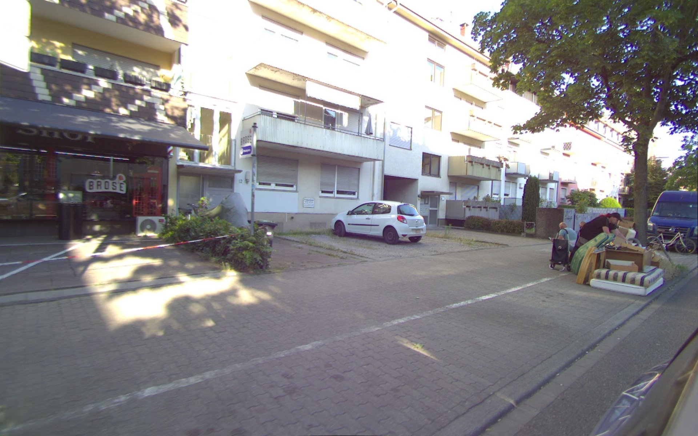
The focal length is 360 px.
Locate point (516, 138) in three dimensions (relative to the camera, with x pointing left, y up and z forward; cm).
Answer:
(-1395, 587, 2926)

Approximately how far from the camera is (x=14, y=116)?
748 centimetres

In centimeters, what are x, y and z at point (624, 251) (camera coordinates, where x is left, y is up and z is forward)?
(-610, -78, 786)

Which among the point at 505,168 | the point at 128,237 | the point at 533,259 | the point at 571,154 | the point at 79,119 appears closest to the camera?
the point at 79,119

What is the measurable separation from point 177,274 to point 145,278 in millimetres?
507

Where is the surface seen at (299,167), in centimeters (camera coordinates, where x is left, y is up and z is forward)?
(199, 199, 1601)

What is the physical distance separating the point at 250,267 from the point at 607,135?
52128 mm

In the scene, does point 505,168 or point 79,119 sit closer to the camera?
point 79,119

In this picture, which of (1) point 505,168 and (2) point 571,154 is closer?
(1) point 505,168

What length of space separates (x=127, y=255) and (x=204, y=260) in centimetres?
181

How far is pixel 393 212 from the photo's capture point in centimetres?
1280

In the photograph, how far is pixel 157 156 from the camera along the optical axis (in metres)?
12.4

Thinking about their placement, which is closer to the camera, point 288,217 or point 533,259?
point 533,259

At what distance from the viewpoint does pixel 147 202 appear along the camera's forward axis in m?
12.0

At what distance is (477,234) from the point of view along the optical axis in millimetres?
17940

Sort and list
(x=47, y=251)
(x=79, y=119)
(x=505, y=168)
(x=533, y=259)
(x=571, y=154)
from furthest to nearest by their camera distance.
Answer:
(x=571, y=154) > (x=505, y=168) > (x=533, y=259) > (x=79, y=119) > (x=47, y=251)

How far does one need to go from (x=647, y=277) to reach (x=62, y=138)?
14488 mm

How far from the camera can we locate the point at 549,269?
28.6ft

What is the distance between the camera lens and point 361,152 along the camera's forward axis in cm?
1648

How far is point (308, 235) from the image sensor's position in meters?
13.8

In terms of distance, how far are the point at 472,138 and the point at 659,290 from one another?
19.7 metres

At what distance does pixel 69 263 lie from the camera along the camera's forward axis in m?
6.94

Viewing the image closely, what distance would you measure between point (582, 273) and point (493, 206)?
59.4 ft
